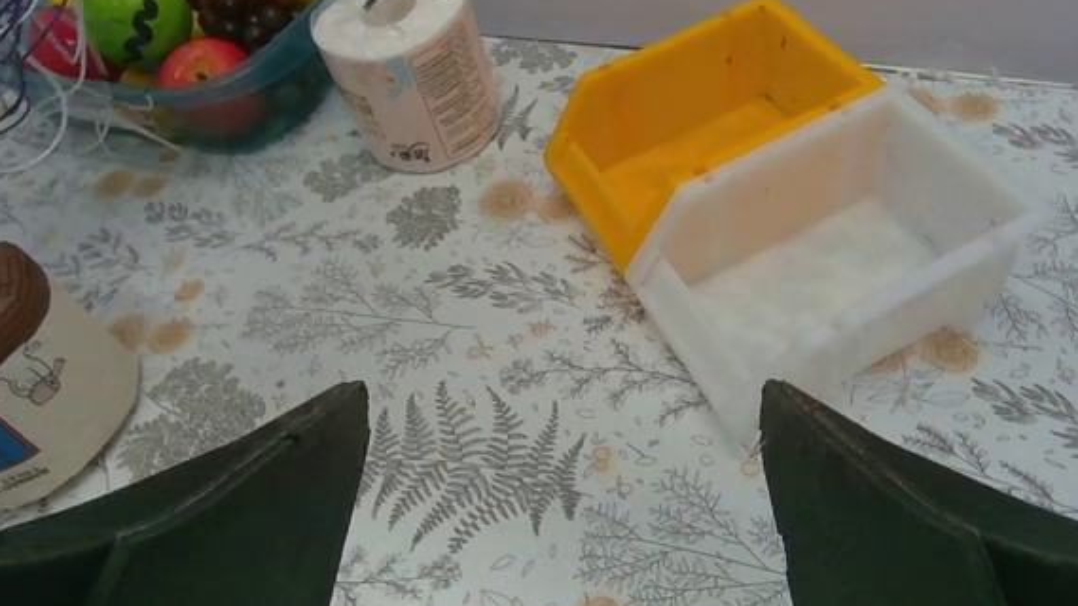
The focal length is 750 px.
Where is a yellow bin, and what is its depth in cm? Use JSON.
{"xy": [684, 105], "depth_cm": 51.8}
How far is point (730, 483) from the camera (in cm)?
38.1
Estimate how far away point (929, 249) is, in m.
0.44
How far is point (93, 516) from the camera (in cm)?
8.1
